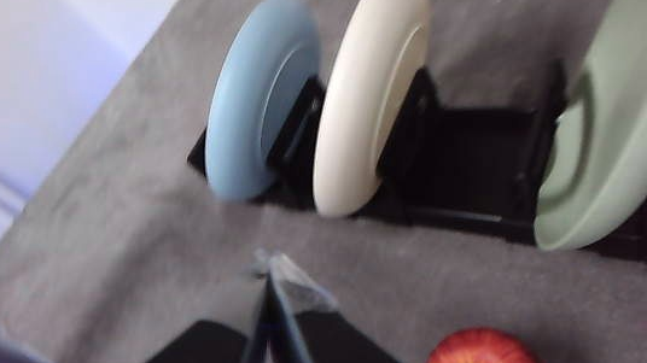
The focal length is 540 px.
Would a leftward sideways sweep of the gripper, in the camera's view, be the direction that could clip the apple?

no

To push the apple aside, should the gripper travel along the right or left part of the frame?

right

